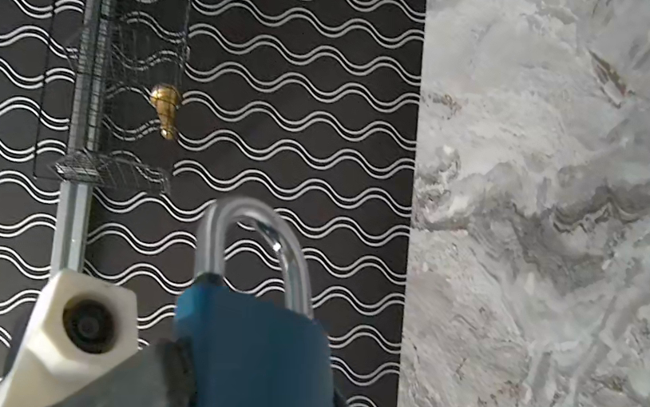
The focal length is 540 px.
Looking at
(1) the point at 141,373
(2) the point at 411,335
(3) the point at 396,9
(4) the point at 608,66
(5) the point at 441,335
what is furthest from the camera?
(3) the point at 396,9

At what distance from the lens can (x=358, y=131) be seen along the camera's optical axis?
70.8 centimetres

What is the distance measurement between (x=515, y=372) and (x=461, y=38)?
12.52 inches

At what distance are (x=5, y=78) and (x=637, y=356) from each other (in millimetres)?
648

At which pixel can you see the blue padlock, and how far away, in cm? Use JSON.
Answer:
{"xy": [256, 394], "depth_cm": 9.5}

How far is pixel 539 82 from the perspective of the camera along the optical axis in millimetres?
437

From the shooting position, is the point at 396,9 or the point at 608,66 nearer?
the point at 608,66

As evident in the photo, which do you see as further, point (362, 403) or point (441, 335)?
point (362, 403)

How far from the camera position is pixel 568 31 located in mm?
412

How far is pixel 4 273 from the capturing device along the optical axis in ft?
1.842

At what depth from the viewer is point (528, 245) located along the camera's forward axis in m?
0.419

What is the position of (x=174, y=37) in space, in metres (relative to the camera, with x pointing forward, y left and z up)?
(0.660, 0.189, 0.189)

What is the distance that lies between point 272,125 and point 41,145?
10.81 inches

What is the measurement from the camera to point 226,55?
676 millimetres

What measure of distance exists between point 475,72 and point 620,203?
229mm

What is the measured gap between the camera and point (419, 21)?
755mm

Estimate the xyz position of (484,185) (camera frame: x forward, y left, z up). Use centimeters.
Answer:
(49.1, -13.6, 1.2)

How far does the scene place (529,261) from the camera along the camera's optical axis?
414 mm
